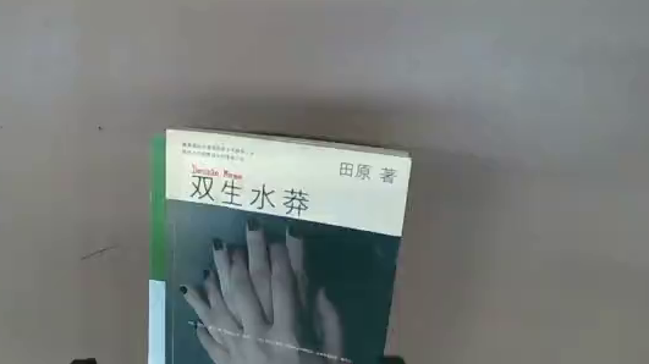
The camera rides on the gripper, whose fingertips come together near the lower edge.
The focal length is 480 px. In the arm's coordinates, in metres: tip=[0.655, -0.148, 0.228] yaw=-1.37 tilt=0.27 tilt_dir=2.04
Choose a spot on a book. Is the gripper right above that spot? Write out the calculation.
Book: at (279, 229)
Where the gripper would land: (320, 232)
Error right in the picture ≈ -0.029 m
Error up in the picture ≈ 0.000 m
Picture right, in the arm's axes = (cos(yaw), sin(yaw)) = (cos(-1.37), sin(-1.37)) = (0.199, -0.980)
Picture up, in the arm's axes = (-sin(yaw), cos(yaw)) = (0.980, 0.199)
Move = error right × picture right + error up × picture up = -0.029 × (0.199, -0.980) + 0.000 × (0.980, 0.199) = (-0.006, 0.028) m
Target = tip + move = (0.655, -0.148) + (-0.006, 0.028) = (0.649, -0.120) m
Length of the move = √((-0.006)² + 0.028²) = 0.029 m
Lined up (within 0.02 m)? 0.029 ≥ 0.02, so no
